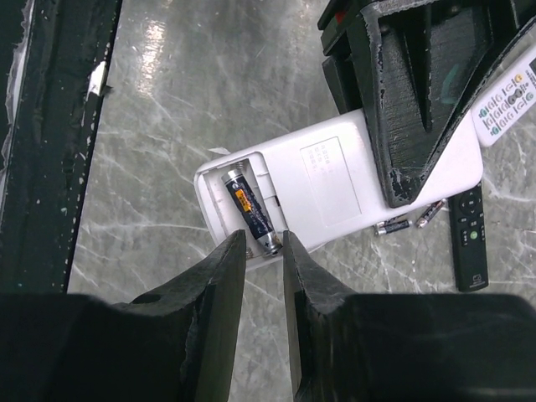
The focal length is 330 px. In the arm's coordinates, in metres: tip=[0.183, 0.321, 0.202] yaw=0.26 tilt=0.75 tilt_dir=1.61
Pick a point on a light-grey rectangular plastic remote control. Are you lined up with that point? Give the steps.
Light-grey rectangular plastic remote control: pixel (334, 181)
Spot straight below the gripper: (262, 240)
Gap right in the image: about 0.033 m
Gap up in the image: about 0.026 m
Image right, in the arm's axes = (cos(yaw), sin(yaw)) = (cos(0.26), sin(0.26)) = (0.966, 0.257)
Image up, in the arm's axes = (-sin(yaw), cos(yaw)) = (-0.257, 0.966)
Move = gap right * image right + gap up * image up = 0.033 * (0.966, 0.257) + 0.026 * (-0.257, 0.966) = (0.025, 0.034) m
Goal = tip + move = (0.183, 0.321) + (0.025, 0.034) = (0.208, 0.355) m
Length of the move = sqrt(0.025^2 + 0.034^2) = 0.042 m
Lined up (within 0.02 m)? 0.042 >= 0.02, so no
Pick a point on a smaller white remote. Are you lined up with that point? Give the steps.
Smaller white remote: pixel (512, 87)
Spot straight below the gripper: (262, 240)
Gap right in the image: about 0.296 m
Gap up in the image: about 0.106 m
Image right, in the arm's axes = (cos(yaw), sin(yaw)) = (cos(0.26), sin(0.26)) = (0.966, 0.257)
Image up, in the arm's axes = (-sin(yaw), cos(yaw)) = (-0.257, 0.966)
Move = gap right * image right + gap up * image up = 0.296 * (0.966, 0.257) + 0.106 * (-0.257, 0.966) = (0.259, 0.178) m
Goal = tip + move = (0.183, 0.321) + (0.259, 0.178) = (0.442, 0.499) m
Length of the move = sqrt(0.259^2 + 0.178^2) = 0.314 m
Lined up (within 0.02 m)? 0.314 >= 0.02, so no
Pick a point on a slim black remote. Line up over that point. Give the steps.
Slim black remote: pixel (468, 239)
Spot straight below the gripper: (262, 240)
Gap right in the image: about 0.269 m
Gap up in the image: about -0.062 m
Image right, in the arm's axes = (cos(yaw), sin(yaw)) = (cos(0.26), sin(0.26)) = (0.966, 0.257)
Image up, in the arm's axes = (-sin(yaw), cos(yaw)) = (-0.257, 0.966)
Move = gap right * image right + gap up * image up = 0.269 * (0.966, 0.257) + (-0.062) * (-0.257, 0.966) = (0.276, 0.009) m
Goal = tip + move = (0.183, 0.321) + (0.276, 0.009) = (0.459, 0.330) m
Length of the move = sqrt(0.276^2 + 0.009^2) = 0.276 m
Already lined up (within 0.02 m)? 0.276 >= 0.02, so no
